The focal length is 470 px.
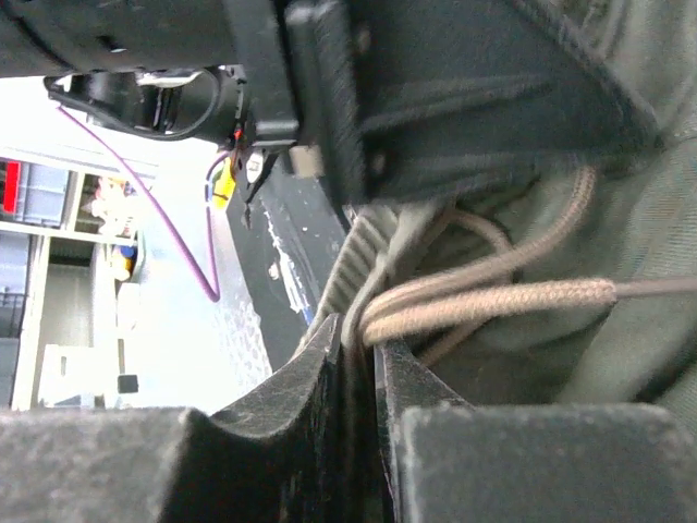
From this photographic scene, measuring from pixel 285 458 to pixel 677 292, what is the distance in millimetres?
109

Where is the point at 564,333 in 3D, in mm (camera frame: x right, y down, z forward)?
(69, 23, 146)

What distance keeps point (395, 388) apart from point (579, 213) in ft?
0.327

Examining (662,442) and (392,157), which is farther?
(392,157)

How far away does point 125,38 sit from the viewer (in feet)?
0.403

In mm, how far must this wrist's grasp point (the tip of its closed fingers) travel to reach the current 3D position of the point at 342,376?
32

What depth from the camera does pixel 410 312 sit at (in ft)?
0.392

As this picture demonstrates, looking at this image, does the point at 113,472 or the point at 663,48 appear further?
the point at 663,48

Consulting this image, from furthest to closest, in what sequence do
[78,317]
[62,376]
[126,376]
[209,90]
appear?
[78,317] → [62,376] → [126,376] → [209,90]

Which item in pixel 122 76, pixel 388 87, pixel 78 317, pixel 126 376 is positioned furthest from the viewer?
pixel 78 317

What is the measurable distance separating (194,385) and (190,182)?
0.250 meters

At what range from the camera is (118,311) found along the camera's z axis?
2.580 ft

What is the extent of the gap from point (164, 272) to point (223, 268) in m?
0.238

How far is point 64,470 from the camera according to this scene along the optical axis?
3.2cm

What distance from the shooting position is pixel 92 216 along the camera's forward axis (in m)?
2.406

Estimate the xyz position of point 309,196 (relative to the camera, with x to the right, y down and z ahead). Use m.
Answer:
(-0.026, -0.045, 0.334)

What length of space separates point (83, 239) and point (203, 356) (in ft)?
7.279

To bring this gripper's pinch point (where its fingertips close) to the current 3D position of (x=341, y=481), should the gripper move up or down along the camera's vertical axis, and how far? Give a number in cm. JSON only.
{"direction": "down", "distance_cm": 3.2}

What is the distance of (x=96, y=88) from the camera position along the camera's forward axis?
361 millimetres

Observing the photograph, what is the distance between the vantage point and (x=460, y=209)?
0.557 ft

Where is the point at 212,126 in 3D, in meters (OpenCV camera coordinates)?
(-0.121, -0.120, 0.432)

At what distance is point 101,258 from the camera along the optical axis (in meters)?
2.578

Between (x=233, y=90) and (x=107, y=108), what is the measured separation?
108 millimetres

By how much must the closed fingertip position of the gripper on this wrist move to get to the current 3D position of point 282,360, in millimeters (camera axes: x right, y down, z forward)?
(-51, 50, 187)

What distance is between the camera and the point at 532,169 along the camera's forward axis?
5.06 inches

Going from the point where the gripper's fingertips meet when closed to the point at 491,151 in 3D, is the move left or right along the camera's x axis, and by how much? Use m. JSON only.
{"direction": "right", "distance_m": 0.034}
